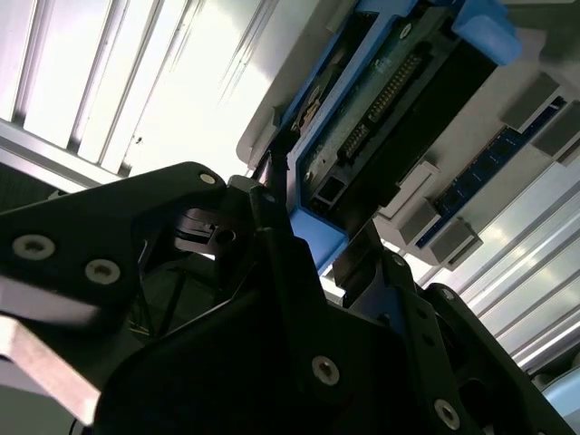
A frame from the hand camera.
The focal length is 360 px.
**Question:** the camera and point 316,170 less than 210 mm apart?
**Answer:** Yes.

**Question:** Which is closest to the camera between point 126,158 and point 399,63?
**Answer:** Point 399,63.

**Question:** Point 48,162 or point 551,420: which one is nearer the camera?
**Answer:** Point 551,420.

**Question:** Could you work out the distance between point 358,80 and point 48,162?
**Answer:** 261 mm.

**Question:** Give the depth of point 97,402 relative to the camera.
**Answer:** 54 mm.

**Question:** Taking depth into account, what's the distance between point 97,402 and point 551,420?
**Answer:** 93 mm.

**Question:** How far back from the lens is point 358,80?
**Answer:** 130 mm.

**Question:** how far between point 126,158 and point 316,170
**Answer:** 210 mm.

